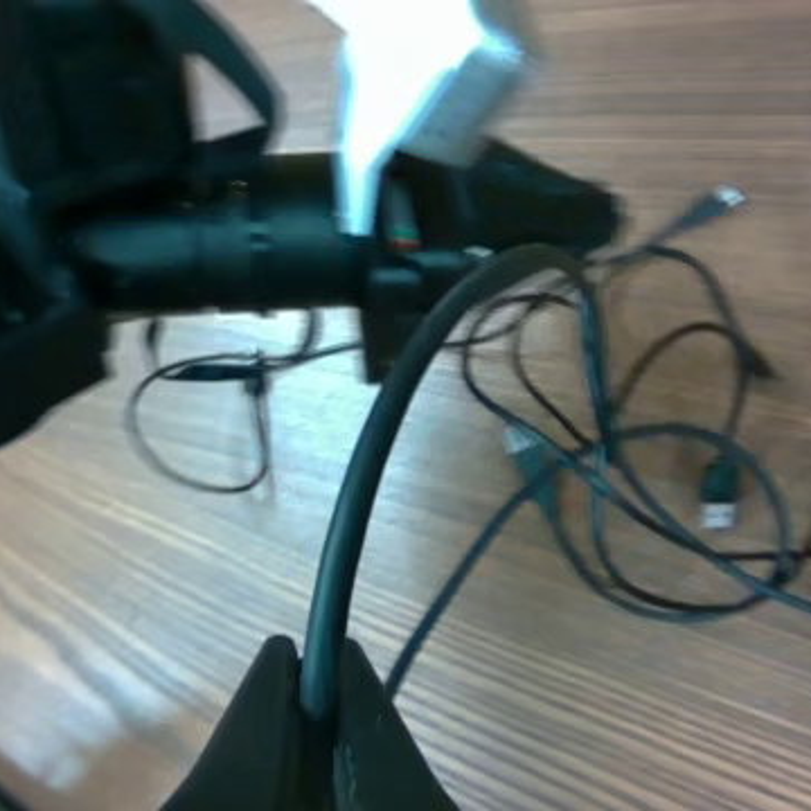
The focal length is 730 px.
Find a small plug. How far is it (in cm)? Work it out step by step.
Pixel: (719, 492)
Edges: (720, 458), (720, 530)
Apparent size = 530 - 458 = 72 px
Real size: about 3.2 cm
Depth = focal length * real size / apparent size = 730 * 3.2 / 72 = 32.4 cm
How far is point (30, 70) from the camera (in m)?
0.194
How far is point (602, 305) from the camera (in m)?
0.373
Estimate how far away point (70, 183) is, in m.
0.216
